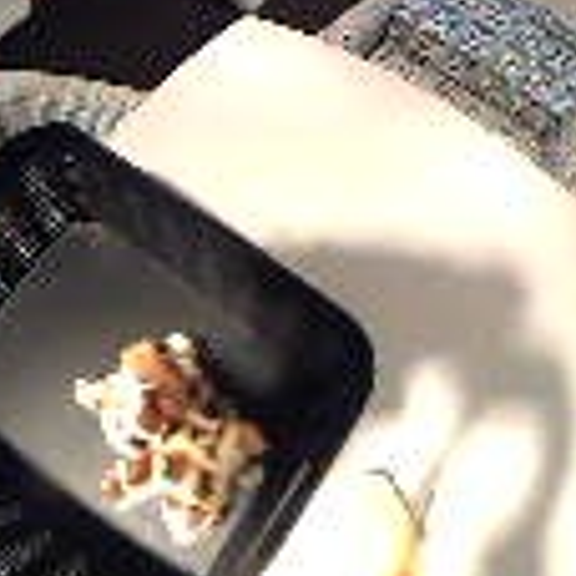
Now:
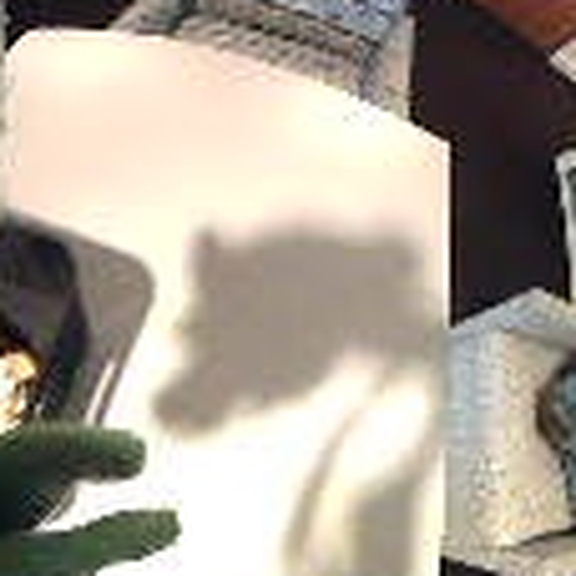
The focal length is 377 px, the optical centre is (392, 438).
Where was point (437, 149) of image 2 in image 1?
out of view
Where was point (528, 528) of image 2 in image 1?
out of view
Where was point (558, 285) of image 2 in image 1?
out of view
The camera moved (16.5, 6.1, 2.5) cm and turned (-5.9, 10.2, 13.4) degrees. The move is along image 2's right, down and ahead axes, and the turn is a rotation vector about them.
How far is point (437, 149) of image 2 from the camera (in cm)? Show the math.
In image 1: out of view, so can't triangulate
Depth by eye ≈ 59.3 cm
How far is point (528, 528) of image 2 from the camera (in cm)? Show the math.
In image 1: out of view, so can't triangulate
Depth by eye ≈ 109.0 cm
